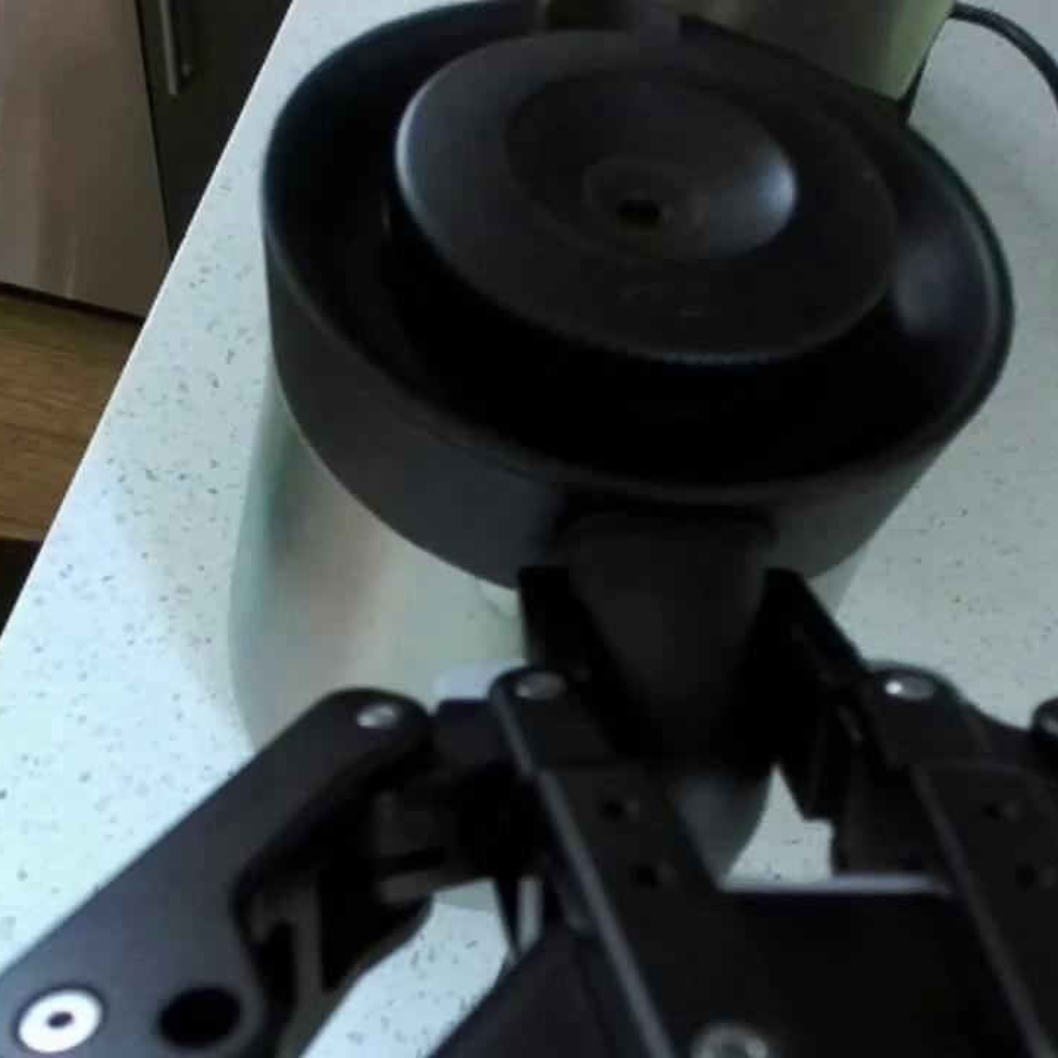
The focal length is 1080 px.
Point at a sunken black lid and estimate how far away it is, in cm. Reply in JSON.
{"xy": [637, 274], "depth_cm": 15.5}
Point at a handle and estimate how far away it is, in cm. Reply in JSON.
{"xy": [180, 63], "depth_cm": 104.3}
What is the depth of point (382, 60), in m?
0.188
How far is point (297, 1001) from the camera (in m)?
0.100
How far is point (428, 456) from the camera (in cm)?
15.0
